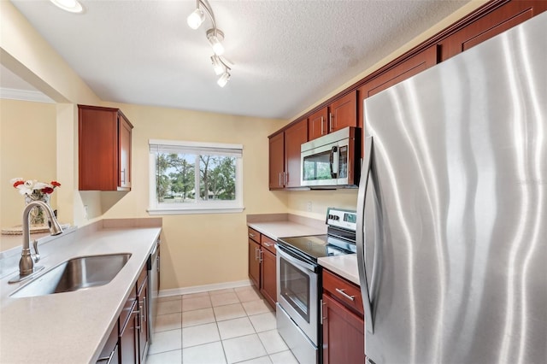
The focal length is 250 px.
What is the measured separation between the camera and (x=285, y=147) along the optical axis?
3062mm

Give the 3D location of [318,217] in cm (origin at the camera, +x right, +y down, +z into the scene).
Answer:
(53, 42, 297)

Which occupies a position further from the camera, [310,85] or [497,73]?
[310,85]

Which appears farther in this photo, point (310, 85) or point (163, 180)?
point (163, 180)

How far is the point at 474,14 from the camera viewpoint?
1122mm

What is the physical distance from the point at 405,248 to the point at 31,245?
7.26 ft

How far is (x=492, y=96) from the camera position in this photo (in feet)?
2.12

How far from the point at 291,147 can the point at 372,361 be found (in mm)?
2161

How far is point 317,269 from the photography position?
1.68m

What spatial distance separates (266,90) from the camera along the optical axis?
264 centimetres

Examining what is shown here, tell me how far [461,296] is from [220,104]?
294 centimetres

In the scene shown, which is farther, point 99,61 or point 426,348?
point 99,61

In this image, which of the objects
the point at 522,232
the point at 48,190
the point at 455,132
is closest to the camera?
the point at 522,232

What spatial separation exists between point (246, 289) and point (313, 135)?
227 cm

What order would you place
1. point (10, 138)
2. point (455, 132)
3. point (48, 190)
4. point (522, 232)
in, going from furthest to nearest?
point (10, 138) → point (48, 190) → point (455, 132) → point (522, 232)

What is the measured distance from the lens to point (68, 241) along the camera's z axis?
6.90ft

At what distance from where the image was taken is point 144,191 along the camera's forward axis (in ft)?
10.2

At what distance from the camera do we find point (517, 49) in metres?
0.60

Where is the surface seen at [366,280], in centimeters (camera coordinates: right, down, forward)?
(39, 41, 106)

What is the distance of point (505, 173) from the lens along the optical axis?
2.06ft

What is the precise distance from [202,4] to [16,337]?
63.8 inches

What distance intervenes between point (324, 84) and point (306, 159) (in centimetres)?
77

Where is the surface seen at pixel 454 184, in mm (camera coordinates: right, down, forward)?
(526, 9, 732)
